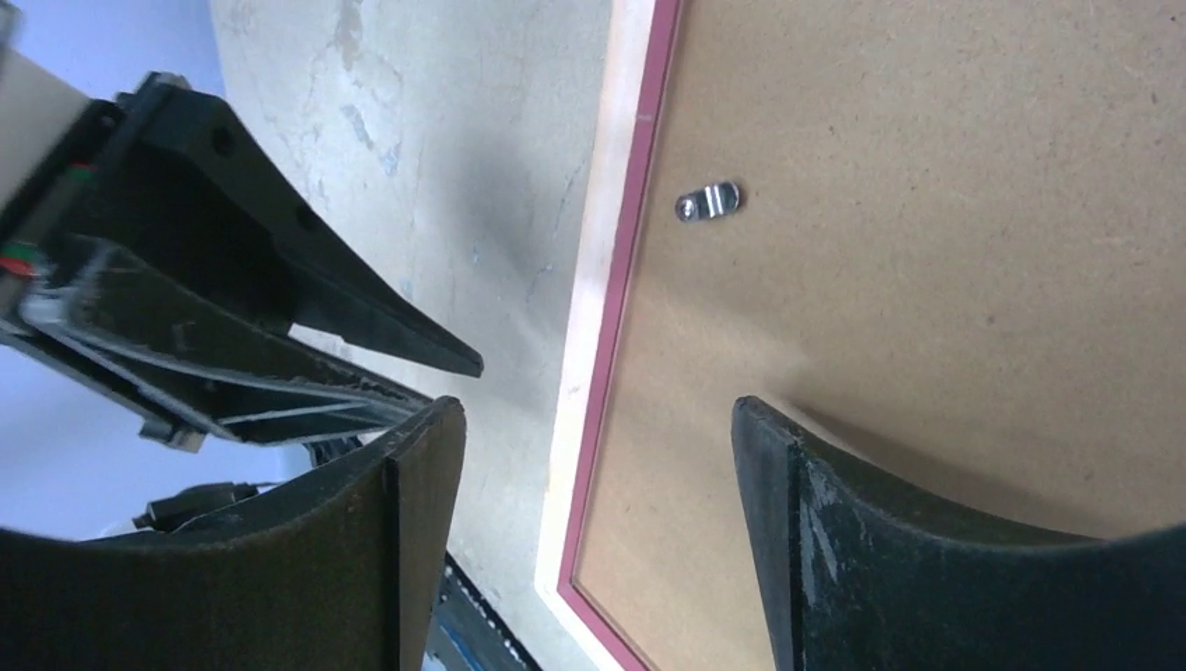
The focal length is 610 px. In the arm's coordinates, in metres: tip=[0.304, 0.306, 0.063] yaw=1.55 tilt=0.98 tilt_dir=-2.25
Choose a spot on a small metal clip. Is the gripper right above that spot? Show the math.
Small metal clip: pixel (713, 201)
Spot straight below the gripper: (721, 361)
Offset right in the picture ≈ -0.001 m
Offset up in the picture ≈ 0.046 m
Picture right, in the arm's axes = (cos(yaw), sin(yaw)) = (cos(1.55), sin(1.55)) = (0.021, 1.000)
Picture up, in the arm's axes = (-sin(yaw), cos(yaw)) = (-1.000, 0.021)
Move = offset right × picture right + offset up × picture up = -0.001 × (0.021, 1.000) + 0.046 × (-1.000, 0.021) = (-0.046, 0.000) m
Goal = tip + move = (0.304, 0.306) + (-0.046, 0.000) = (0.258, 0.306) m
Distance to move = √((-0.046)² + 0.000²) = 0.046 m
Lined up (within 0.02 m)? 0.046 ≥ 0.02, so no
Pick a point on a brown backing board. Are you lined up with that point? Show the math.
Brown backing board: pixel (932, 292)
Spot straight below the gripper: (721, 361)
Offset right in the picture ≈ 0.053 m
Offset up in the picture ≈ 0.032 m
Picture right, in the arm's axes = (cos(yaw), sin(yaw)) = (cos(1.55), sin(1.55)) = (0.021, 1.000)
Picture up, in the arm's axes = (-sin(yaw), cos(yaw)) = (-1.000, 0.021)
Move = offset right × picture right + offset up × picture up = 0.053 × (0.021, 1.000) + 0.032 × (-1.000, 0.021) = (-0.031, 0.054) m
Goal = tip + move = (0.304, 0.306) + (-0.031, 0.054) = (0.273, 0.360) m
Distance to move = √((-0.031)² + 0.054²) = 0.062 m
Lined up (within 0.02 m)? 0.062 ≥ 0.02, so no
